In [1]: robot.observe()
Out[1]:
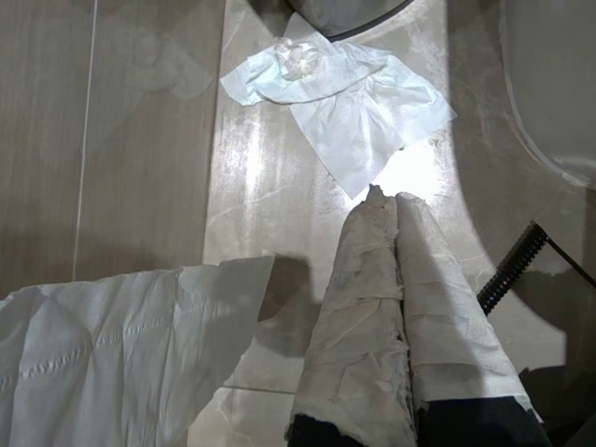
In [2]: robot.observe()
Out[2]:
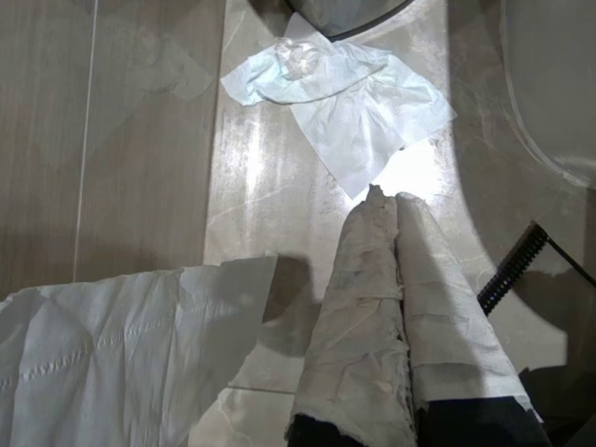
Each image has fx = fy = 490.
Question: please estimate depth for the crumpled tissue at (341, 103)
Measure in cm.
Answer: ~60.3 cm

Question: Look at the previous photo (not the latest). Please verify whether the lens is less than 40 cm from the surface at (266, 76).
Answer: No

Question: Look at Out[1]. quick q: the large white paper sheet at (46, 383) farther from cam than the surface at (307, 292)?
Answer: No

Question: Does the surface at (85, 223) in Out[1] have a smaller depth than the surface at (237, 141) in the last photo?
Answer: Yes

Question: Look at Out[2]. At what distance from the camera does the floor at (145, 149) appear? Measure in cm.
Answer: ~44.6 cm

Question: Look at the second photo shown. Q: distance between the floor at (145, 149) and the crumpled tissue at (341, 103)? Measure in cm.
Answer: ~25.8 cm

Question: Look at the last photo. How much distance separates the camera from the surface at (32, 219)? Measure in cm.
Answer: ~31.5 cm

